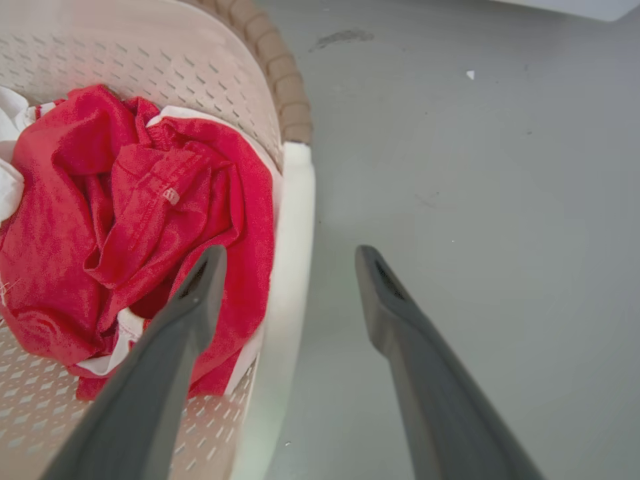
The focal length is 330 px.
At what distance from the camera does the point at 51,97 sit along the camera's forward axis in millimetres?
215

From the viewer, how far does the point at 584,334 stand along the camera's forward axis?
0.840ft

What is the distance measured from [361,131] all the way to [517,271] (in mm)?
156

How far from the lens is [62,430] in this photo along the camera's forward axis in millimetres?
182

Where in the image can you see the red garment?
[127, 219]

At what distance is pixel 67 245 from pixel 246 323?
12.5 centimetres

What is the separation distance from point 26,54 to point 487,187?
324mm

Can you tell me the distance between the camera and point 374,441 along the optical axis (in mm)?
258

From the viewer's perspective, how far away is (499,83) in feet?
0.839

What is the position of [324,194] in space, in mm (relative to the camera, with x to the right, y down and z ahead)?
(3, -36, 261)

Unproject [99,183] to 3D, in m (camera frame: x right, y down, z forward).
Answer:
(-0.143, -0.037, 0.198)

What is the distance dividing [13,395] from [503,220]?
36.6 cm

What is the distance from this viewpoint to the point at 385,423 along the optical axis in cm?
25.7

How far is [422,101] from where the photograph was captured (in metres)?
0.257

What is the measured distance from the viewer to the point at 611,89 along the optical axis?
9.95 inches
